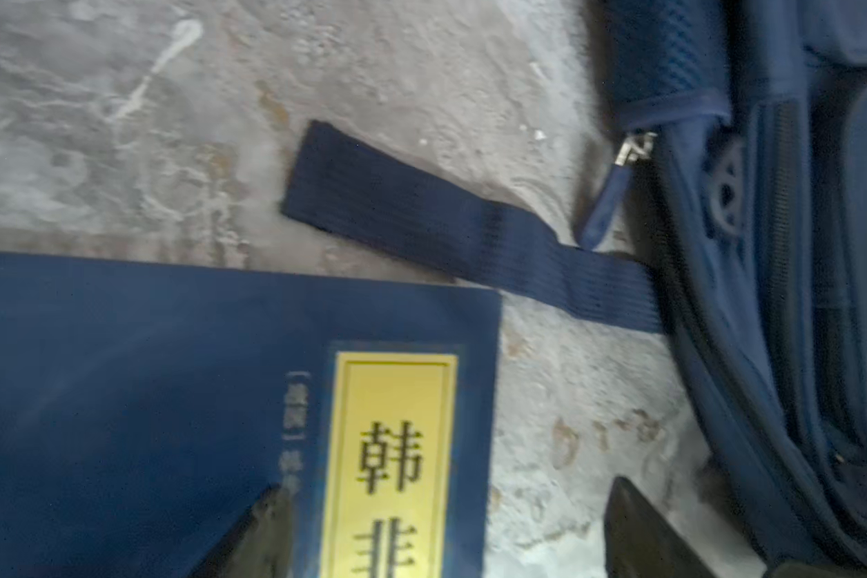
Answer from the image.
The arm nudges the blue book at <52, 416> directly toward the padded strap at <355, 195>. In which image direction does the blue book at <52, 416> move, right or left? Right
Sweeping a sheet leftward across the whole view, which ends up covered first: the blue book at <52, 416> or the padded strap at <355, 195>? The padded strap
